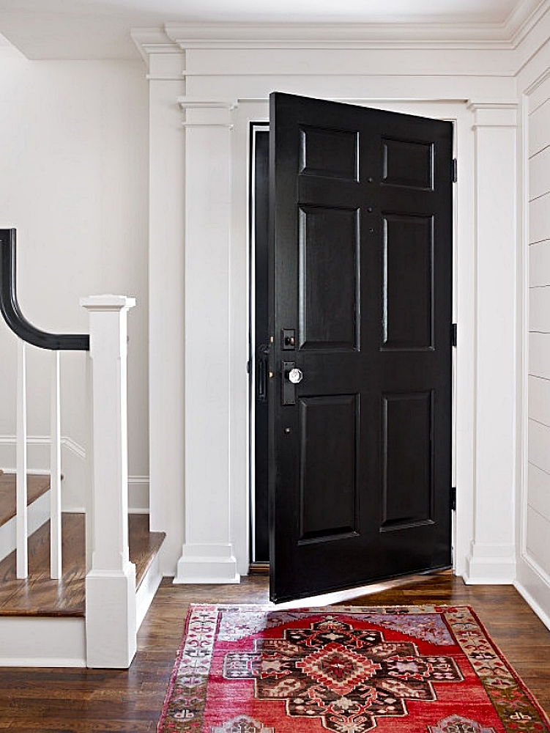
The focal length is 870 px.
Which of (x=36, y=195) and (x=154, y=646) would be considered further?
(x=36, y=195)

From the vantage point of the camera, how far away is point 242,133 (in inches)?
161

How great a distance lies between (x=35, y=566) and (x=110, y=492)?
27.2 inches

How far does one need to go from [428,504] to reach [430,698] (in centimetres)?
127

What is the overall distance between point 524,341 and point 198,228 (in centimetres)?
159

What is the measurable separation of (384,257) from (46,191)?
1.86 m

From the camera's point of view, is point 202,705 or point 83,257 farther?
point 83,257

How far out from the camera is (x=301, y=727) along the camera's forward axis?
264 centimetres

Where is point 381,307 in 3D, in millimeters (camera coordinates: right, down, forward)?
(472, -260, 3830)

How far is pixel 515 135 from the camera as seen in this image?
405 cm

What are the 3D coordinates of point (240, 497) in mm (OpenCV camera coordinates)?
(-164, 623, 4141)

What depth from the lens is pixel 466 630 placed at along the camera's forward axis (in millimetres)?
3389

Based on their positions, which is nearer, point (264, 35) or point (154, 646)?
point (154, 646)

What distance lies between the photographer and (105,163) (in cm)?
450

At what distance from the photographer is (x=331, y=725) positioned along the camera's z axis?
2.66m

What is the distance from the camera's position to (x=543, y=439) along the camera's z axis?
3686mm

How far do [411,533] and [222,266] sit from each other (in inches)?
59.3

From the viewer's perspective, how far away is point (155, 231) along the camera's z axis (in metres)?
4.11

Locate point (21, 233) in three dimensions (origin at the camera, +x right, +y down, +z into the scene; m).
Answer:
(-1.32, -0.69, 4.52)

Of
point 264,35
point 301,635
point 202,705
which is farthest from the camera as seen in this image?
point 264,35

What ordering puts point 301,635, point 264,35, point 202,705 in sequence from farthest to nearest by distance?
point 264,35
point 301,635
point 202,705

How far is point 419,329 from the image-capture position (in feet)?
12.9

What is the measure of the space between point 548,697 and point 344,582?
1.11 metres
